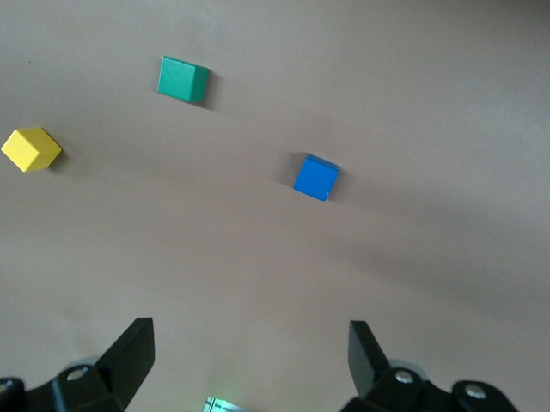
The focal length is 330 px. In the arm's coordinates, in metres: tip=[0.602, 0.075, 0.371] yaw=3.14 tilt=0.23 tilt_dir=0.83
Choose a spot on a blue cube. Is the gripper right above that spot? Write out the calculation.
Blue cube: pixel (318, 175)
Spot straight below the gripper: (302, 185)
Gap right in the image ≈ 0.022 m
Gap up in the image ≈ 0.015 m
Image right, in the arm's axes = (cos(yaw), sin(yaw)) = (cos(3.14), sin(3.14)) = (-1.000, 0.002)
Image up, in the arm's axes = (-sin(yaw), cos(yaw)) = (-0.002, -1.000)
Move = gap right × image right + gap up × image up = 0.022 × (-1.000, 0.002) + 0.015 × (-0.002, -1.000) = (-0.022, -0.015) m
Target = tip + move = (0.602, 0.075) + (-0.022, -0.015) = (0.580, 0.060) m
Length of the move = √((-0.022)² + (-0.015)²) = 0.027 m
Lined up (within 0.02 m)? 0.027 ≥ 0.02, so no
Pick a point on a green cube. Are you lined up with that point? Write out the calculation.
Green cube: pixel (182, 81)
Spot straight below the gripper: (302, 185)
Gap right in the image ≈ -0.163 m
Gap up in the image ≈ 0.144 m
Image right, in the arm's axes = (cos(yaw), sin(yaw)) = (cos(3.14), sin(3.14)) = (-1.000, 0.002)
Image up, in the arm's axes = (-sin(yaw), cos(yaw)) = (-0.002, -1.000)
Move = gap right × image right + gap up × image up = -0.163 × (-1.000, 0.002) + 0.144 × (-0.002, -1.000) = (0.163, -0.144) m
Target = tip + move = (0.602, 0.075) + (0.163, -0.144) = (0.765, -0.069) m
Length of the move = √(0.163² + (-0.144)²) = 0.217 m
Lined up (within 0.02 m)? 0.217 ≥ 0.02, so no
